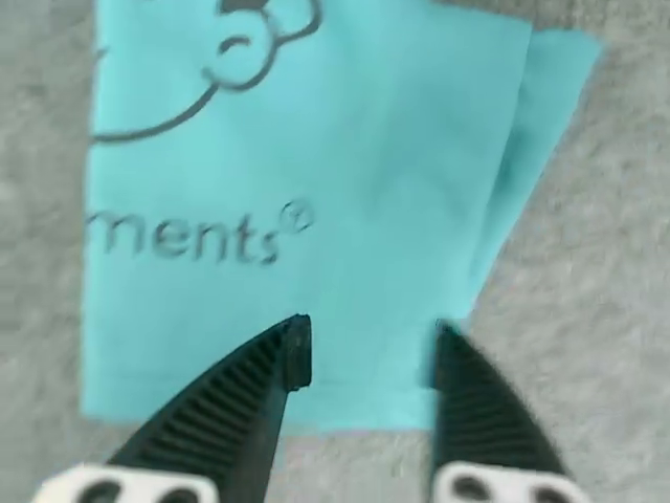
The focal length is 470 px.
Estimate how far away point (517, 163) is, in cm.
19.2
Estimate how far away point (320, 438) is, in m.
0.217
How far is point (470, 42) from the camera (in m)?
0.178
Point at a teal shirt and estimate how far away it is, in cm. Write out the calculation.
Location: (292, 188)
Edge pixels: (86, 203), (515, 223)
Apparent span = sqrt((515 - 86)^2 + (223 - 203)^2) = 429 px
True span: about 16.9 cm
Distance from the camera = focal length * true span / apparent span = 470 * 16.9 / 429 = 18.5 cm
